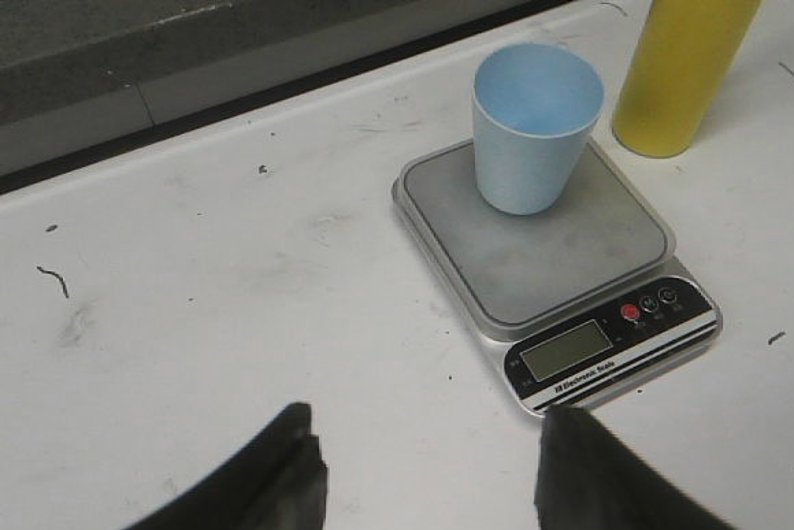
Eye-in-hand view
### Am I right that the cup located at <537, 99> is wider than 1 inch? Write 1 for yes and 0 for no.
1

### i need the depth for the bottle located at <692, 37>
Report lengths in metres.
0.427 metres

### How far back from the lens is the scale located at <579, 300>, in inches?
16.0 inches

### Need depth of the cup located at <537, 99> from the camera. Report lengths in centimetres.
41.9 centimetres

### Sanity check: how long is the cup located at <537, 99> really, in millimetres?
98 millimetres

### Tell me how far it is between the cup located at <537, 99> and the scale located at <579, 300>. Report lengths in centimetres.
12.8 centimetres

